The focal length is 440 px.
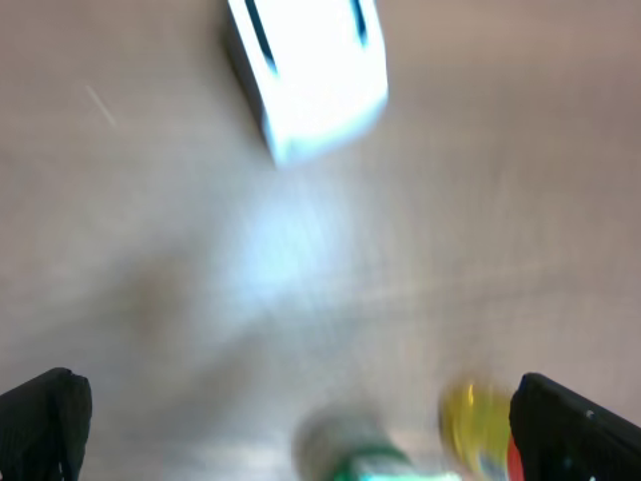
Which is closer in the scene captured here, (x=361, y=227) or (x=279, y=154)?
(x=279, y=154)

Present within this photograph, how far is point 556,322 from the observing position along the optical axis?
0.38 m

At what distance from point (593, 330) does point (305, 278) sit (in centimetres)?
25.8

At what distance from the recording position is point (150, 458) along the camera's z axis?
11.39 inches

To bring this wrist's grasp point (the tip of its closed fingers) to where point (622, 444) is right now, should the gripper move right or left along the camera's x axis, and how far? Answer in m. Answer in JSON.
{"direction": "right", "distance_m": 0.052}

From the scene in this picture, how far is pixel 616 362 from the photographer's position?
388mm

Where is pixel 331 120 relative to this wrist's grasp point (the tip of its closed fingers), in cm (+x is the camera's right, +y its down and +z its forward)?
(1.4, -11.3, 19.5)

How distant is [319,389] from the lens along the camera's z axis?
0.32 meters

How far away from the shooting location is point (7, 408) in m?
0.07

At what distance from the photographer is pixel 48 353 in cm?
28.1

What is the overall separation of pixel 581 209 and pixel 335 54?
267 mm

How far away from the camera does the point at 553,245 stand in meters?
0.39

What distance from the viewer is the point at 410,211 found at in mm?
357

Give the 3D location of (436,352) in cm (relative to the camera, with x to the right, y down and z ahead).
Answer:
(9.1, 8.8, 34.9)

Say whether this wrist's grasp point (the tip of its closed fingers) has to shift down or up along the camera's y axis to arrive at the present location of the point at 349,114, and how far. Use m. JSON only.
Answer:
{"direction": "up", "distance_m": 0.118}

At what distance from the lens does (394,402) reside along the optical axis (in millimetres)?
336

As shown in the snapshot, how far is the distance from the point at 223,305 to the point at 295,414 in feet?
0.32

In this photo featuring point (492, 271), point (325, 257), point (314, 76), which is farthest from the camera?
point (492, 271)

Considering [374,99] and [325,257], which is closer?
[374,99]

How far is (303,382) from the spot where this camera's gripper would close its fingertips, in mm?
237

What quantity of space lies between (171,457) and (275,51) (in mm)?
279

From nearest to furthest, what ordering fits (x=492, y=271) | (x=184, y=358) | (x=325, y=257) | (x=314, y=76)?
(x=314, y=76)
(x=184, y=358)
(x=325, y=257)
(x=492, y=271)

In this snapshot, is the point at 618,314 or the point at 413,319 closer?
the point at 413,319

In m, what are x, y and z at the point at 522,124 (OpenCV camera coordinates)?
(0.177, -0.102, 0.392)

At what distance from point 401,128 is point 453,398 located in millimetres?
221

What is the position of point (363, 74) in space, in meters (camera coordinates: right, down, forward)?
(0.028, -0.110, 0.289)

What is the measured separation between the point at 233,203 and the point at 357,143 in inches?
4.39
